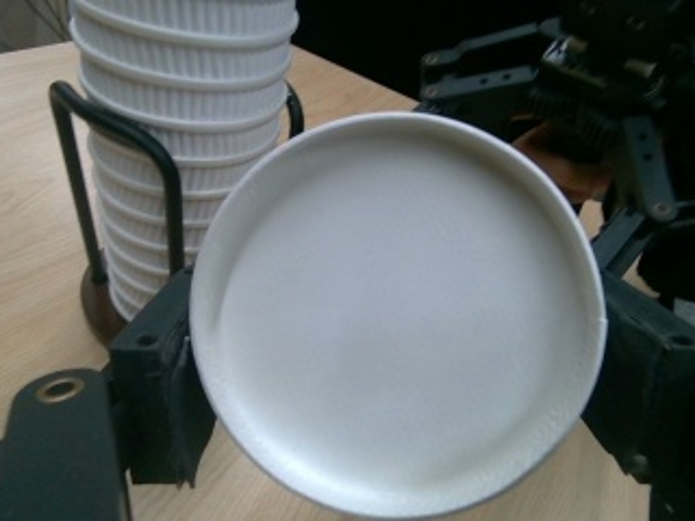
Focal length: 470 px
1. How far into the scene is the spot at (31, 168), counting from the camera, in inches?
12.7 in.
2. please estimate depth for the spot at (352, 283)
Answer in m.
0.078 m.
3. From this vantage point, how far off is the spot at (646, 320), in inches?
2.9 in.
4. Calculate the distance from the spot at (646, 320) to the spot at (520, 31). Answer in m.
0.172 m.
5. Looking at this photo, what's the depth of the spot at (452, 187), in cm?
7.6 cm.
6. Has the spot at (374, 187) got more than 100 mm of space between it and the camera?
No.
